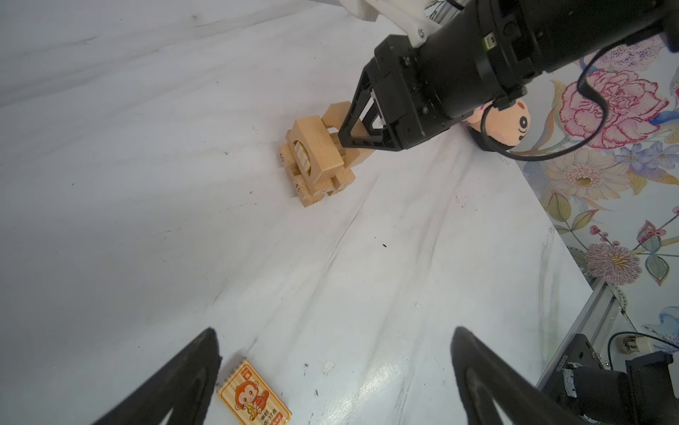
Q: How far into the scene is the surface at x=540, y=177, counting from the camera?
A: 23.3 inches
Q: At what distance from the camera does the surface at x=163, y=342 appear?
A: 7.8 inches
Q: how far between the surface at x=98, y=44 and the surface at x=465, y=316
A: 21.7 inches
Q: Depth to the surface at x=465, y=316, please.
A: 13.3 inches
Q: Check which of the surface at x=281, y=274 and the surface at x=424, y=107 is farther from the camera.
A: the surface at x=281, y=274
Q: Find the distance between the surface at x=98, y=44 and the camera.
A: 10.3 inches
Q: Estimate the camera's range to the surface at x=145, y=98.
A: 10.3 inches
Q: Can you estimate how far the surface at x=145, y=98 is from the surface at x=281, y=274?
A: 9.2 inches
